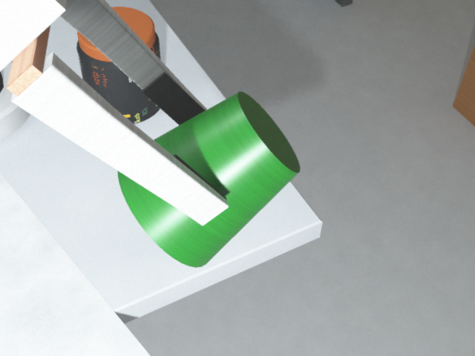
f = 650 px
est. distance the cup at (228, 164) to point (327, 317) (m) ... 1.35
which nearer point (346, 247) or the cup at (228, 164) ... cup at (228, 164)
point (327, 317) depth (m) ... 1.62
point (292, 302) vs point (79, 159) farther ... point (292, 302)
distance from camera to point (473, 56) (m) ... 1.98
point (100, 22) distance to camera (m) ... 0.36
